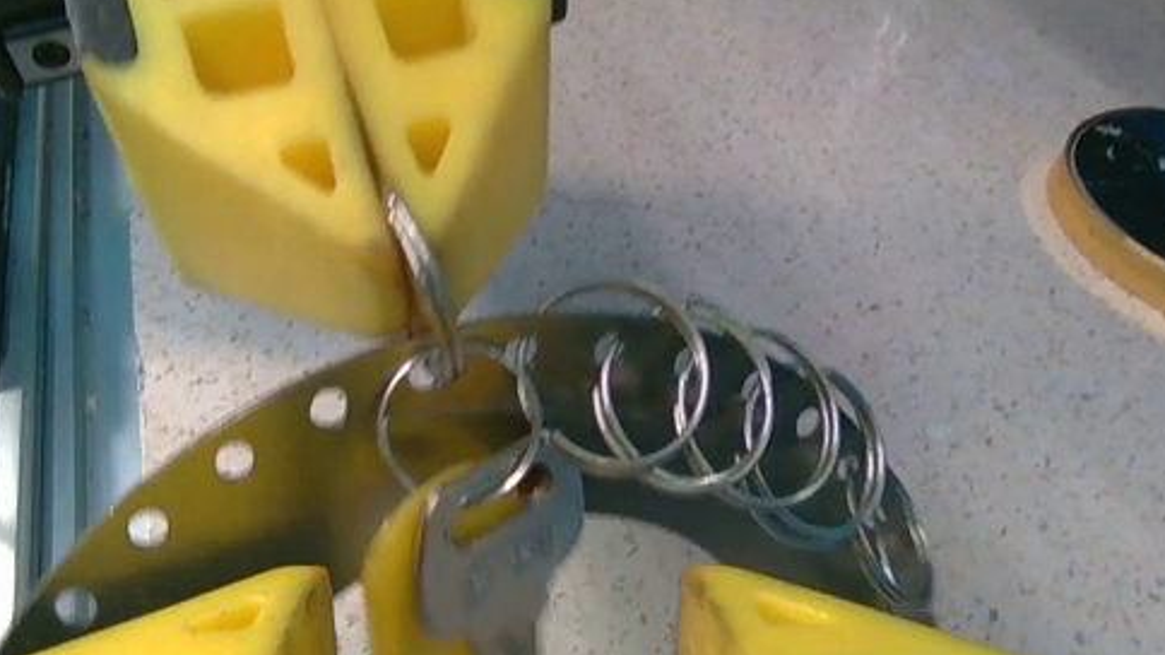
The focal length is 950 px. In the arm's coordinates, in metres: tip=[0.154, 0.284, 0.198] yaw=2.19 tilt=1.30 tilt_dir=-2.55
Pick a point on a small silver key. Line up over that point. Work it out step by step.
Small silver key: pixel (485, 581)
Spot straight below the gripper: (500, 651)
Gap right in the image: about -0.002 m
Gap up in the image: about 0.005 m
Image right, in the arm's axes = (cos(yaw), sin(yaw)) = (cos(2.19), sin(2.19)) = (-0.580, 0.814)
Image up, in the arm's axes = (-sin(yaw), cos(yaw)) = (-0.814, -0.580)
Move = gap right * image right + gap up * image up = -0.002 * (-0.580, 0.814) + 0.005 * (-0.814, -0.580) = (-0.003, -0.005) m
Target = tip + move = (0.154, 0.284) + (-0.003, -0.005) = (0.151, 0.279) m
Length of the move = sqrt((-0.003)^2 + (-0.005)^2) = 0.006 m
Already lined up (within 0.02 m)? 0.006 < 0.02, so yes
